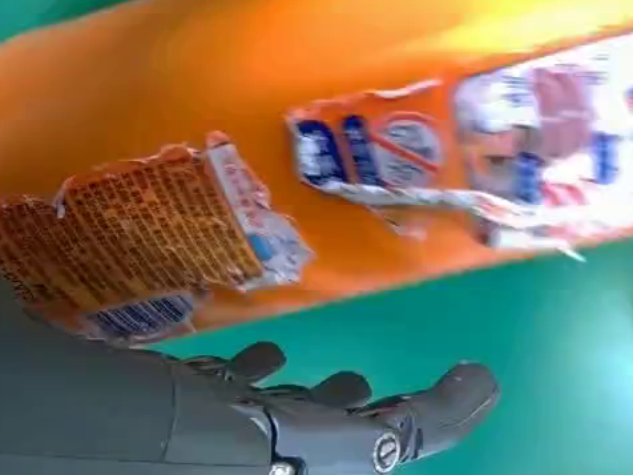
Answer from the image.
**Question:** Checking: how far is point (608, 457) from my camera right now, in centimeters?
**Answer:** about 34.0 cm

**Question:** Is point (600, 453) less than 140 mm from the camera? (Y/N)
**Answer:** N

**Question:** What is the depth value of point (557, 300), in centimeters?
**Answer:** about 23.0 cm

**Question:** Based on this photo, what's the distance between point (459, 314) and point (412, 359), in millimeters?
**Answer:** about 40 mm

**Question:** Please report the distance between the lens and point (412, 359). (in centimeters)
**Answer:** about 27.0 cm

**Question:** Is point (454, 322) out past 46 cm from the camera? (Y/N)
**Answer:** N

